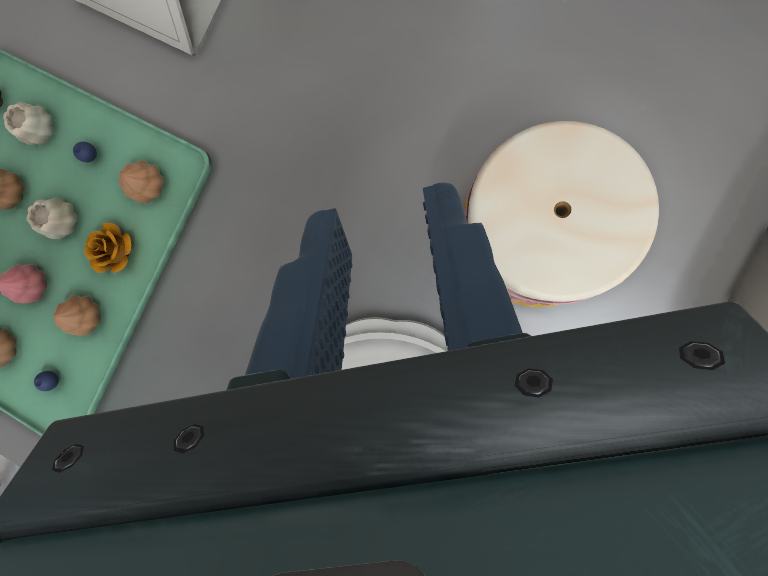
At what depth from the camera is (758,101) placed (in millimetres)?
290

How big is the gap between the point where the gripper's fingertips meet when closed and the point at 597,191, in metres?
0.147

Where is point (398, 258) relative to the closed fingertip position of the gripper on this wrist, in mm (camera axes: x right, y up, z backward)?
(10, -1, -171)

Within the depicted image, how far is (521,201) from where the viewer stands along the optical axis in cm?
24.4

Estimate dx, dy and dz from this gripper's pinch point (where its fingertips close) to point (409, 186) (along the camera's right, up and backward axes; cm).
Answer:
(1.8, 5.2, -17.1)

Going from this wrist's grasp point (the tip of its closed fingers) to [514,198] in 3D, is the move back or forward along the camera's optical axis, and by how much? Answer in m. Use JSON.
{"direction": "forward", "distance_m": 0.094}

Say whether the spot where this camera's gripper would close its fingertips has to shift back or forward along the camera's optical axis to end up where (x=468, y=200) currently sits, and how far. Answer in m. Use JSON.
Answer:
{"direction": "forward", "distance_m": 0.110}

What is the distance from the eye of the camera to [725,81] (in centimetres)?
29.4

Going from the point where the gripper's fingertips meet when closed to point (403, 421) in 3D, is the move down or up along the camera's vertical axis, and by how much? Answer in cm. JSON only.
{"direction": "down", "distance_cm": 4.0}

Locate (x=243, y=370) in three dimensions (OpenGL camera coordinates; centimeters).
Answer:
(-10.7, -6.3, -33.7)

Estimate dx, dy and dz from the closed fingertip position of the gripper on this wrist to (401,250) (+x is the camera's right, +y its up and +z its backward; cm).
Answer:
(1.2, 0.5, -17.1)

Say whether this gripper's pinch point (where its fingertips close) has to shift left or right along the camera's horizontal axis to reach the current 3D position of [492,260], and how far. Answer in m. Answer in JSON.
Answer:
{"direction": "right", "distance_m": 0.025}

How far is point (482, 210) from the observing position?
247mm

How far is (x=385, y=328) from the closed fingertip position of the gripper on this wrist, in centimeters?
16.3

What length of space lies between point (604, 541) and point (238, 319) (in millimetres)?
324

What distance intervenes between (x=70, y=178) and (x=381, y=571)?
0.419m

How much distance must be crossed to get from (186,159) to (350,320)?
17.9 centimetres

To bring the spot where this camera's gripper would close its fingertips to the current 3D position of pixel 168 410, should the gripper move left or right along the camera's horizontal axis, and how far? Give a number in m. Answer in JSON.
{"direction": "left", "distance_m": 0.035}

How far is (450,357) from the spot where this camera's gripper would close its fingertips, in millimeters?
92

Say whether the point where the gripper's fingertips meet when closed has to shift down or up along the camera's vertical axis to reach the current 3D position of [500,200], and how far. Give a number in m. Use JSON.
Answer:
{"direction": "up", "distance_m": 0.026}
